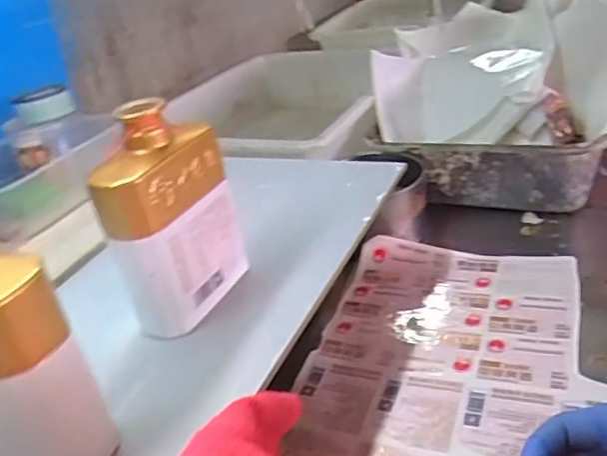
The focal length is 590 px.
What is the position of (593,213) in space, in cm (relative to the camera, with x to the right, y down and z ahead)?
(35.6, -1.8, 72.6)

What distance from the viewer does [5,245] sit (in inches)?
25.09

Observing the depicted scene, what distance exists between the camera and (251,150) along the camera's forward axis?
792 millimetres

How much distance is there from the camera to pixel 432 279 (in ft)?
2.208

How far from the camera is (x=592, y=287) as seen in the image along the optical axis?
1.979ft

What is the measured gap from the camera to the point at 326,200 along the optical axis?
2.312 feet

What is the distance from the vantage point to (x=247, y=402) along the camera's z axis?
370mm

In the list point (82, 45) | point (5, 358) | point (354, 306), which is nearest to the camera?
point (5, 358)

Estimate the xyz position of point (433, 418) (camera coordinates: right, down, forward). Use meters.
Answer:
(0.109, 0.159, 0.495)

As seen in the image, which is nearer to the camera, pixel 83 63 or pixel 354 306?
pixel 354 306

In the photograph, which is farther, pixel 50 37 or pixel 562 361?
pixel 50 37

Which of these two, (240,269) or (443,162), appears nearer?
(240,269)

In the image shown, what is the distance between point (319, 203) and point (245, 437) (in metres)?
0.399

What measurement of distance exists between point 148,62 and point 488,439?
83.7 cm

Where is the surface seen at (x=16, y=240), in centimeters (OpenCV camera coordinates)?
(-31.1, 1.4, 64.1)

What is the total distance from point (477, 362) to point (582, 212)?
298 millimetres

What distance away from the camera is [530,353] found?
1.759 ft

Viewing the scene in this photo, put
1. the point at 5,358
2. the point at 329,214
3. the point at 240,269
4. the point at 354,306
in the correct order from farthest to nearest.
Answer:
the point at 329,214 → the point at 354,306 → the point at 240,269 → the point at 5,358

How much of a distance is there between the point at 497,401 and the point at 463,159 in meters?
0.341

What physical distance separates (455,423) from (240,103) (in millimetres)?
894

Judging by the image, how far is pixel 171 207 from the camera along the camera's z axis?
1.416 feet

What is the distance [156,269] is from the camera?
42.7cm

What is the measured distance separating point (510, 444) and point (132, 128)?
1.221 ft
